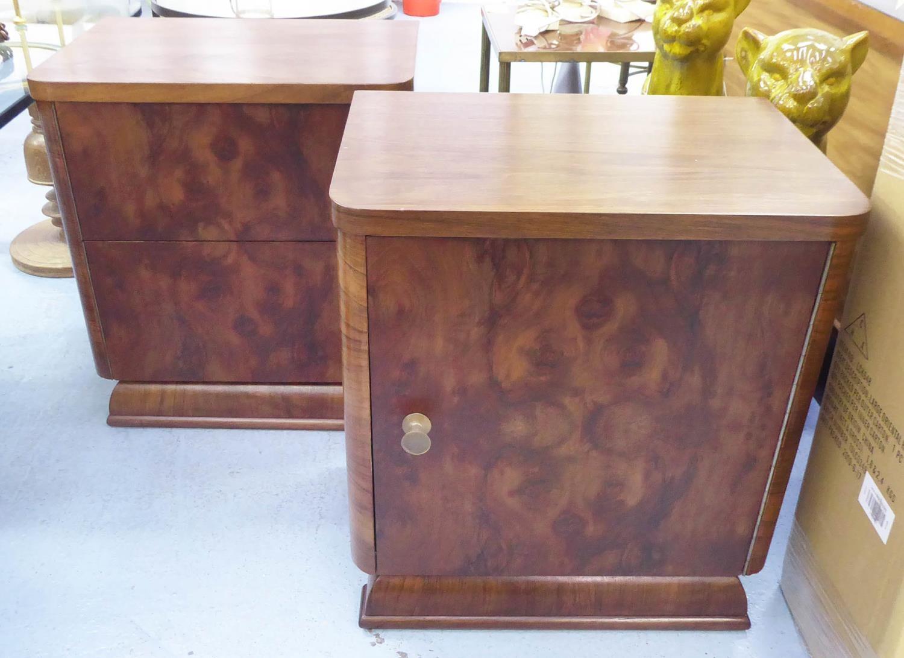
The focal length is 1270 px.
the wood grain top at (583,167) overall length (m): 0.57
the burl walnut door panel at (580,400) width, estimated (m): 0.48
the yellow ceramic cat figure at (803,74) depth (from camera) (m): 1.56
